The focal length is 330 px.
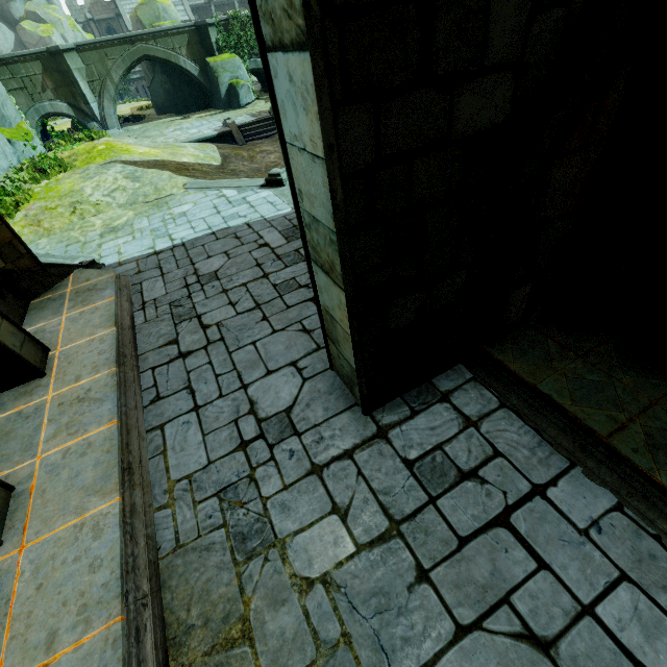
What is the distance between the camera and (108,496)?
11.9ft

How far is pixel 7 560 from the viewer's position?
329 cm

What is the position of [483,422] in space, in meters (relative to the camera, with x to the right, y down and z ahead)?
(1.77, 1.06, 3.96)

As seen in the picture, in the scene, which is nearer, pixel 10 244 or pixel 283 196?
pixel 10 244

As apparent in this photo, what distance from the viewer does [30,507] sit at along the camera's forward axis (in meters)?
3.67

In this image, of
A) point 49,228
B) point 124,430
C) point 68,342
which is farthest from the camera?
point 49,228

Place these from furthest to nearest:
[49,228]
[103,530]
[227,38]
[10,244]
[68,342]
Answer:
[227,38], [49,228], [10,244], [68,342], [103,530]

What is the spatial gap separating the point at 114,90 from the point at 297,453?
3017cm

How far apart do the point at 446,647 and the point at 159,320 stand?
6285mm

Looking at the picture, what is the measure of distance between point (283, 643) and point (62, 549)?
237 centimetres

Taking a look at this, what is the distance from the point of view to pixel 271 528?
3.43 m

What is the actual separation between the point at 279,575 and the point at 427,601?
1.34 m

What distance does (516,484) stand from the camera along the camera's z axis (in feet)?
11.2

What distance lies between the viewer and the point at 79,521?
347cm

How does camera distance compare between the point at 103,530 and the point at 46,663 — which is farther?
the point at 103,530

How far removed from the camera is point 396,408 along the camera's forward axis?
14.0 feet

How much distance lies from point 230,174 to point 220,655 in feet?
53.4

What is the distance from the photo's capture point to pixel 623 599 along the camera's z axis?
268 centimetres

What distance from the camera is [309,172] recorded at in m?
2.66

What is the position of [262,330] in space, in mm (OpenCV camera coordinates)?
(-1231, -45, 5750)

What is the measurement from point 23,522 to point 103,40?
98.0 feet

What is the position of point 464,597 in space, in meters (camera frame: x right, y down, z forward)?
(1.11, 2.24, 2.83)
